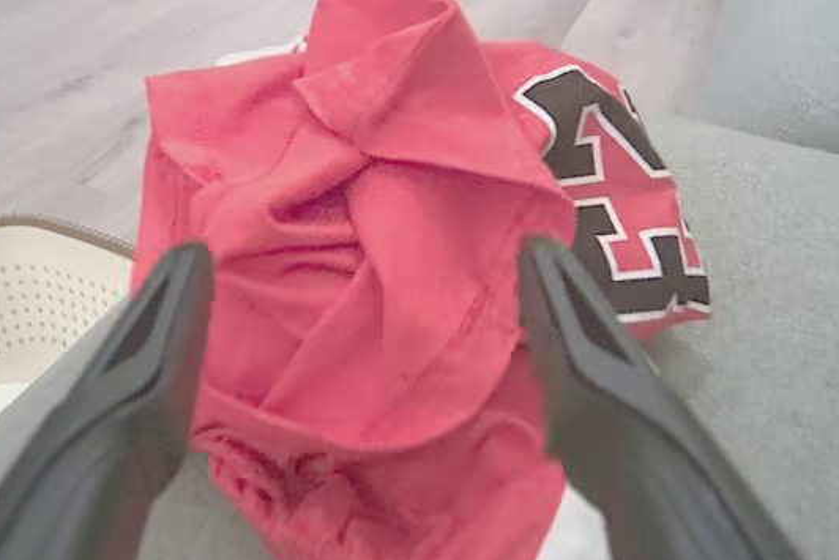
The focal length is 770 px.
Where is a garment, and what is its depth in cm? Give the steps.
Pixel: (355, 175)
Edges: (200, 449), (645, 141)
Apparent size = √((645 - 200)² + (449 - 141)²) = 541 px
Physical size ≈ 17.4 cm
Distance from the camera = focal length × physical size / apparent size = 770 × 17.4 / 541 = 24.8 cm
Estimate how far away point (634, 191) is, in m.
0.259
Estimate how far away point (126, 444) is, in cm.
7.7
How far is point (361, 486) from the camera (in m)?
0.216
